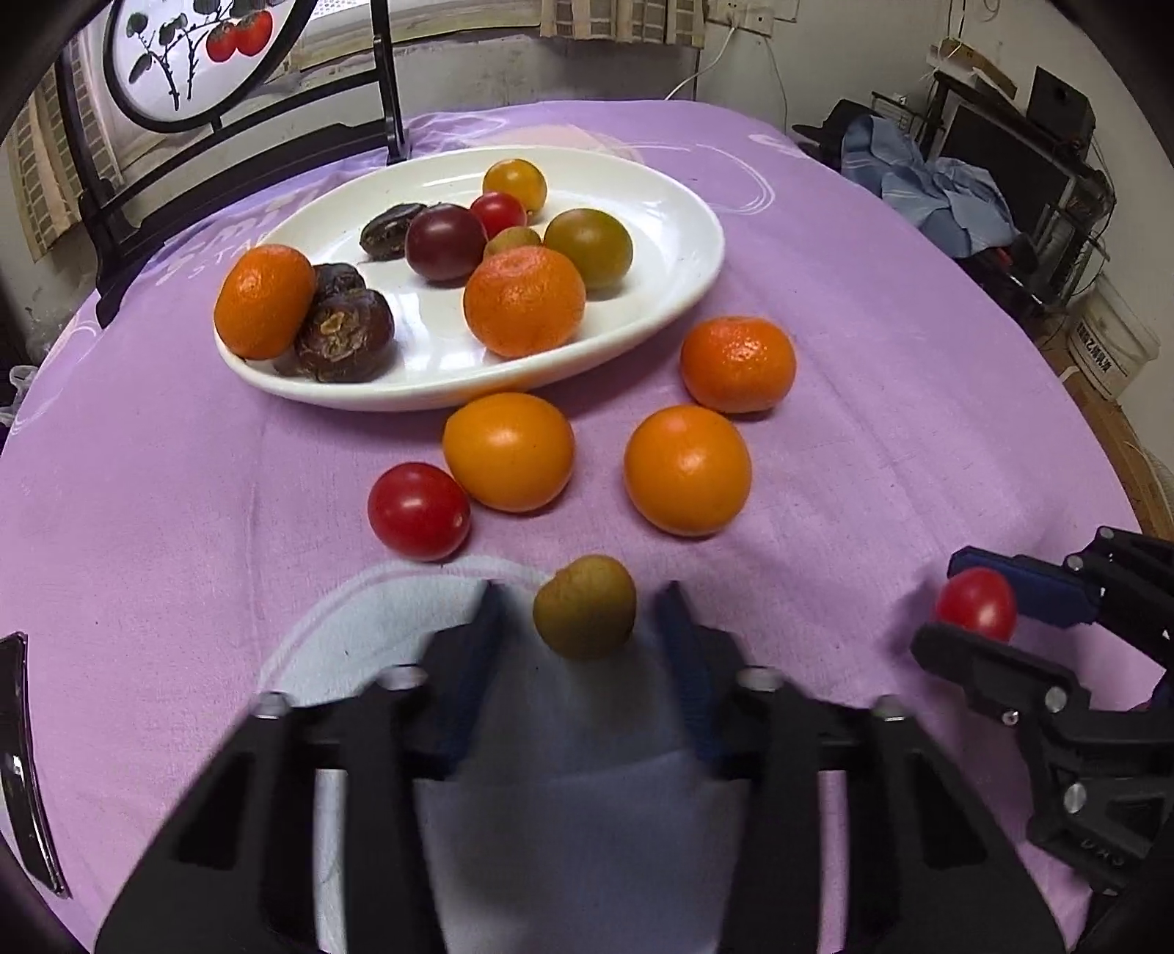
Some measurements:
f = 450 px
| the small olive-green fruit width | 2.7 centimetres |
| deeper object, the red tomato vs the mandarin | The mandarin |
| farther object (the white oval plate | the small olive-green fruit) | The white oval plate |
